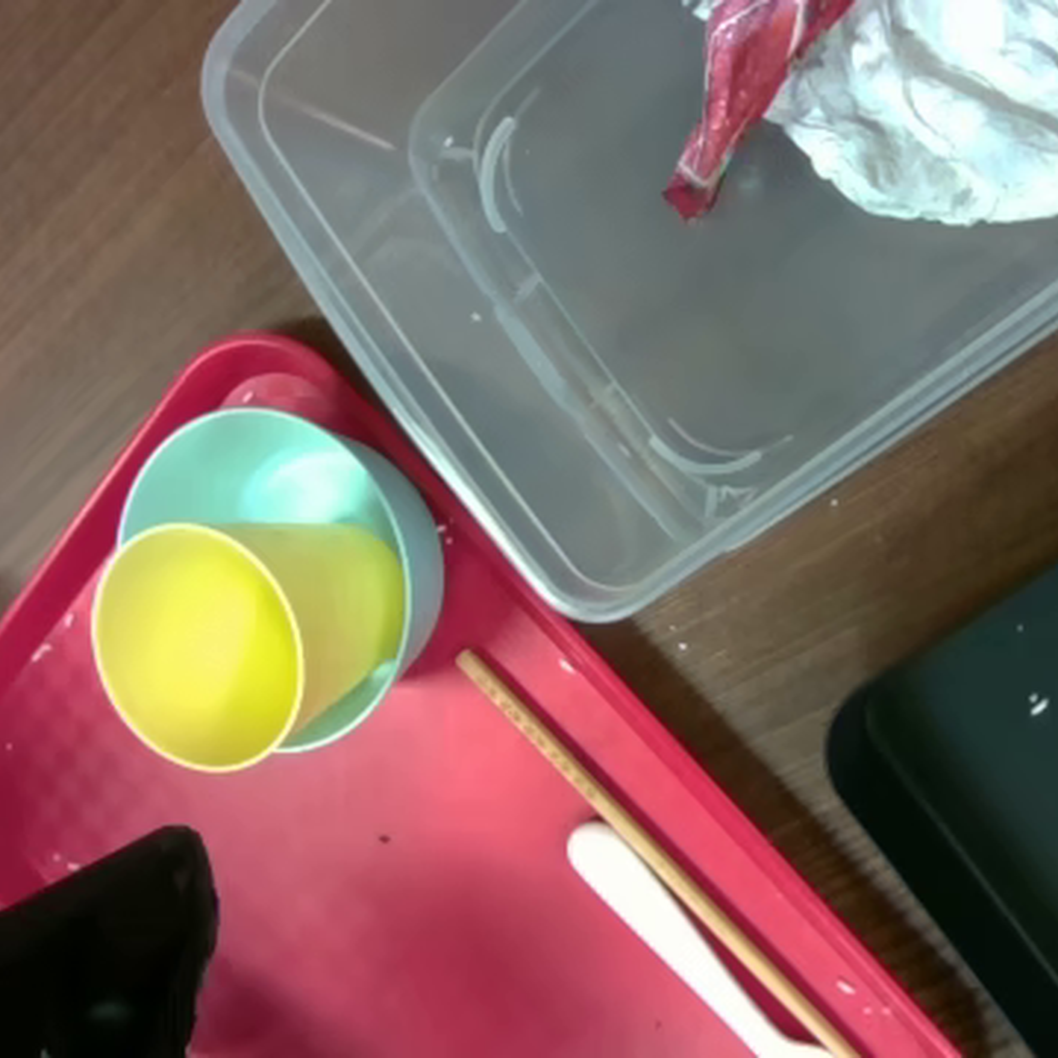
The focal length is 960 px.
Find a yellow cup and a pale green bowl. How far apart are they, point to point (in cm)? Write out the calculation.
Yellow cup: at (245, 612), depth ≈ 31.3 cm
Pale green bowl: at (251, 465), depth ≈ 34.9 cm
Offset in the image plane ≈ 5.3 cm
Depth offset = 34.9 - 31.3 = 3.6 cm
Straight-line distance = √(offset in the image plane² + depth offset²) = √(5.3² + 3.6²) = 6.4 cm
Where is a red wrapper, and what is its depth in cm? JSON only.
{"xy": [742, 77], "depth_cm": 28.4}
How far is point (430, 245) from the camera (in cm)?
31.9
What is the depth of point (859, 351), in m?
0.310
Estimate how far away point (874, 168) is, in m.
0.280
